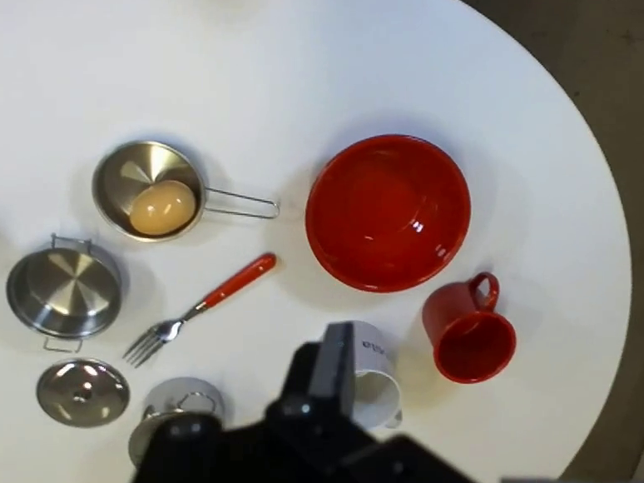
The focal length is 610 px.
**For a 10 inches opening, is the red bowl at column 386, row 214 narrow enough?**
yes

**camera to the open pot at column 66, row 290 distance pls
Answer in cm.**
The open pot at column 66, row 290 sits about 61.1 centimeters away.

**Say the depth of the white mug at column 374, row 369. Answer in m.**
I'd estimate 0.627 meters.

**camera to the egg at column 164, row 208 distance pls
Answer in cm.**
Roughly 56.2 centimeters from the viewpoint.

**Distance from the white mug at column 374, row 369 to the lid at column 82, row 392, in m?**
Best guess: 0.325 meters.

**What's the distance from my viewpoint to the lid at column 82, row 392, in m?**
Somewhere near 0.668 meters.

